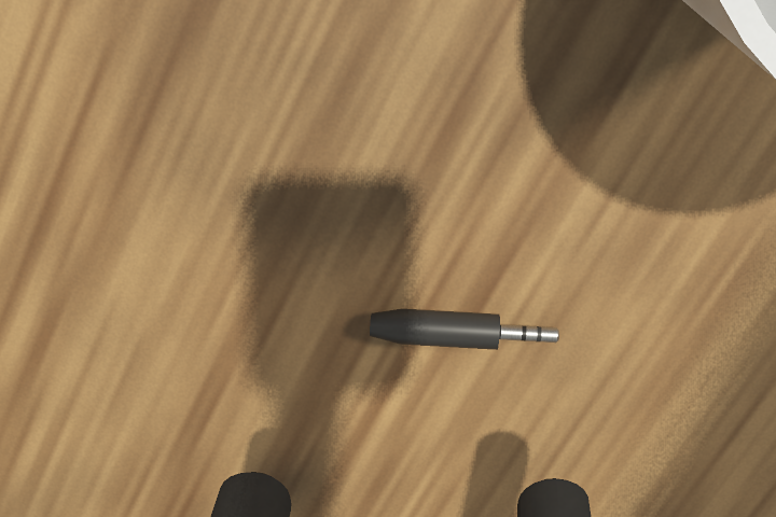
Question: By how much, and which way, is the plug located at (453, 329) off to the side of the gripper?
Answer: 0.008 meters right.

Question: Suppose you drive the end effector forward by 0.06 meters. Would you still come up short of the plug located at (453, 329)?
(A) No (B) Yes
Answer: A

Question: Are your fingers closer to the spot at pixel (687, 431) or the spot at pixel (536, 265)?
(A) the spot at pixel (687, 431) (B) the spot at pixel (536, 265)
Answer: B

